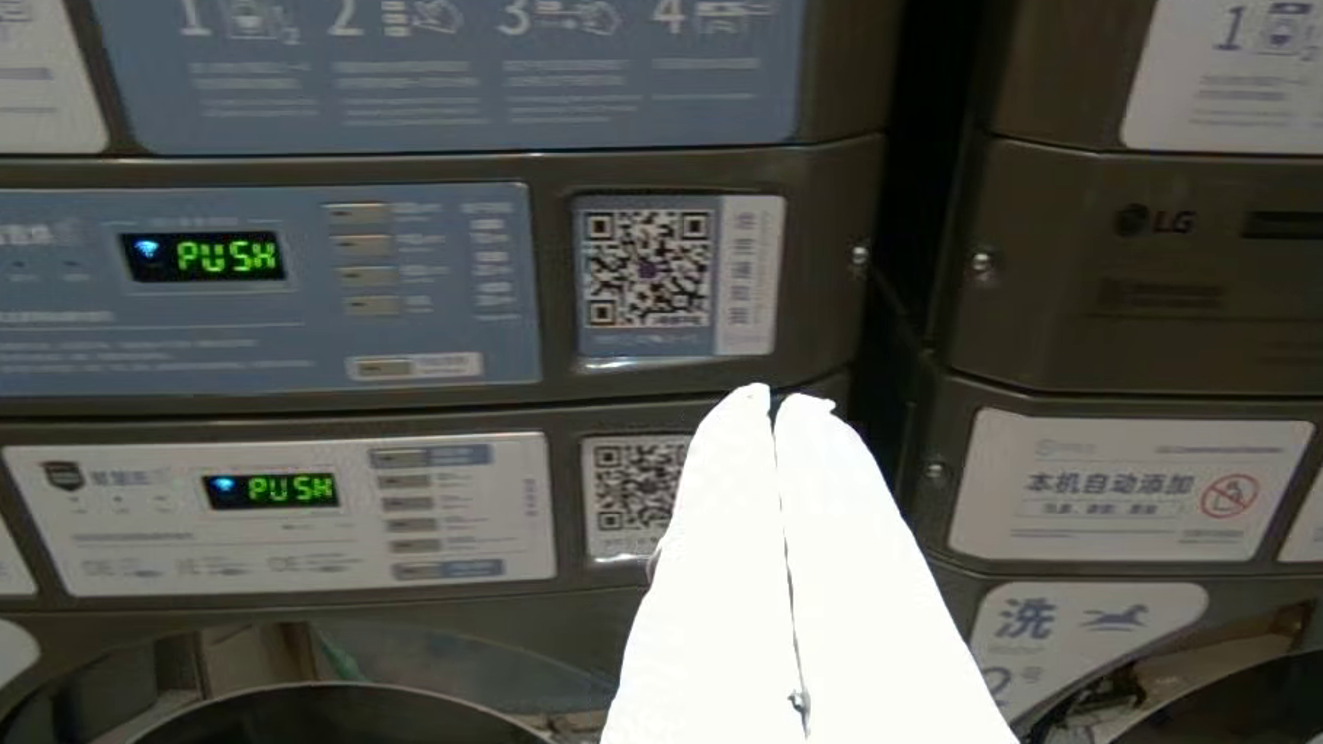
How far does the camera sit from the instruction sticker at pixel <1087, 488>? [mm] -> Roughly 564 millimetres from the viewpoint.
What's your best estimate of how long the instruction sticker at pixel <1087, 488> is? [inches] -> Looks like 7.6 inches.
